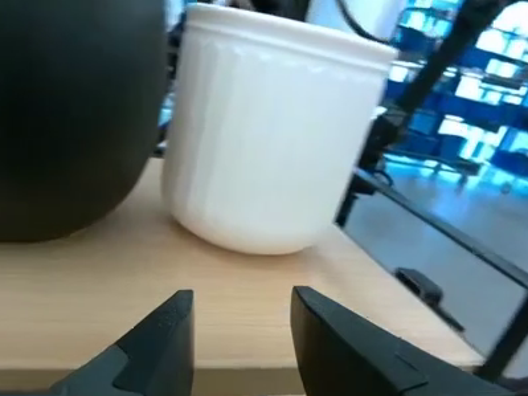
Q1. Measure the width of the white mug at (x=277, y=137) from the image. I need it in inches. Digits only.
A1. 3.1

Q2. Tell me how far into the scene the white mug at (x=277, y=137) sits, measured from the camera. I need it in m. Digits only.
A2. 0.162

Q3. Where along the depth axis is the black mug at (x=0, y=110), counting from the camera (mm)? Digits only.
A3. 121

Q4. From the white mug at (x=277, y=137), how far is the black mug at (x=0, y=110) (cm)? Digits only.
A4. 9.5

